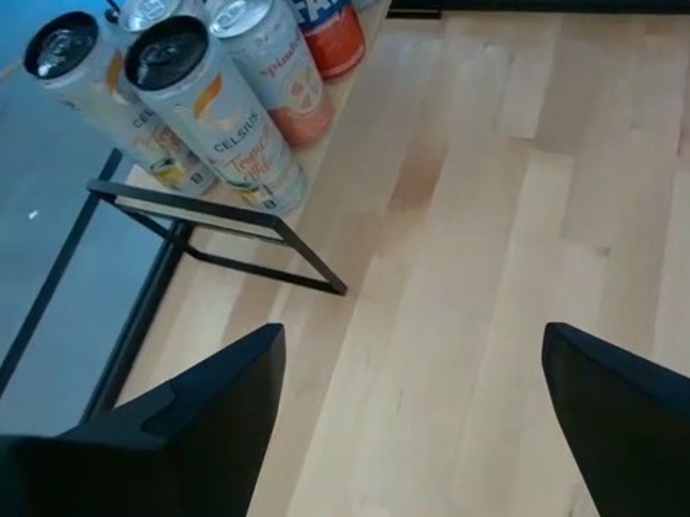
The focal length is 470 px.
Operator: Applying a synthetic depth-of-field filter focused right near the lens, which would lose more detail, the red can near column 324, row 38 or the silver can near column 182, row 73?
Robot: the red can
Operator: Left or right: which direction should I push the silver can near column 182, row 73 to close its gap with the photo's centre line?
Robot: right
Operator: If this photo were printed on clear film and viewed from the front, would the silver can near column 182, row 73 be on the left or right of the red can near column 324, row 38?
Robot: left
